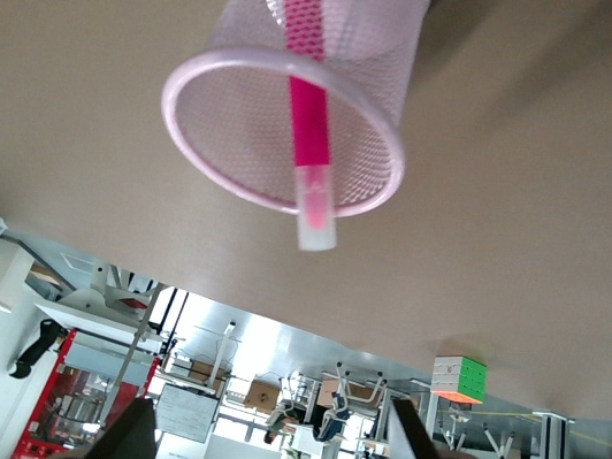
quick check: the spot at pixel (604,245) or the pink marker closer to cam? pink marker
Locate the pale pink cup and estimate the distance from the camera (meters). (213,136), 0.174 meters
